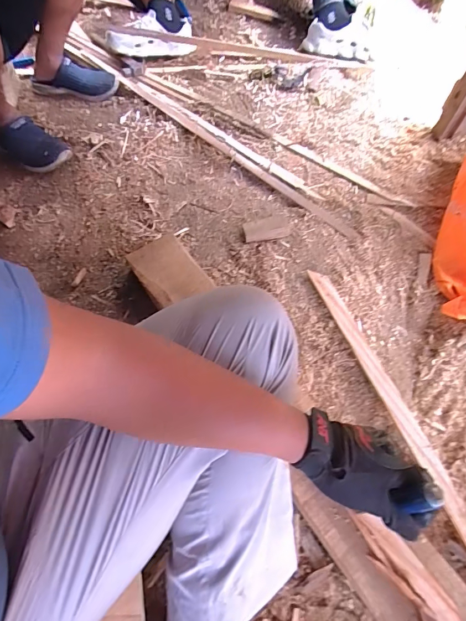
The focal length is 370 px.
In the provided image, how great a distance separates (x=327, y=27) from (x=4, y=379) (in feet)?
4.470

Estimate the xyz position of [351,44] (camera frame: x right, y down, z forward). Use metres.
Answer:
(0.375, -0.841, 1.176)

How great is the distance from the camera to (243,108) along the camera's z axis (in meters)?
1.072

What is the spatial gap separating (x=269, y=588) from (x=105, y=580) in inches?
8.79

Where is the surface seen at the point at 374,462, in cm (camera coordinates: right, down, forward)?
(14.3, 15.3, 37.5)

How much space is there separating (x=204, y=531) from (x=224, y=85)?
1168mm

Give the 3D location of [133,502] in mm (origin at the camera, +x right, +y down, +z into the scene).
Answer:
(-100, 194, 376)

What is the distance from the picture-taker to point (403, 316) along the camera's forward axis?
0.793 metres

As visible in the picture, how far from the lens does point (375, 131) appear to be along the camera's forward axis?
1041 mm

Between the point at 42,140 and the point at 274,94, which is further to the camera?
the point at 274,94

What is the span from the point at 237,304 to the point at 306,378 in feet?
1.120

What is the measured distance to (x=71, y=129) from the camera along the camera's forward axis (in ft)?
3.323

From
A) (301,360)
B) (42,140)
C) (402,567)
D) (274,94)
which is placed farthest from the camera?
(274,94)

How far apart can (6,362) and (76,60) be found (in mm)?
1272

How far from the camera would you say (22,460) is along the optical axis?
364 mm

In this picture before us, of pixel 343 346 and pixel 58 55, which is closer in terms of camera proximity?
pixel 343 346

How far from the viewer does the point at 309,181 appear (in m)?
0.950

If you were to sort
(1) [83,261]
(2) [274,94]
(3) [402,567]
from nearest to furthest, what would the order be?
(3) [402,567], (1) [83,261], (2) [274,94]

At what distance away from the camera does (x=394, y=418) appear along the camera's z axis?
67.2 centimetres

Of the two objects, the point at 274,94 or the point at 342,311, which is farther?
the point at 274,94

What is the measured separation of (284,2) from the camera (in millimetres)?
1401

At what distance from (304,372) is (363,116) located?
796 millimetres

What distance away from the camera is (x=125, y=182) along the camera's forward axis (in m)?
0.953
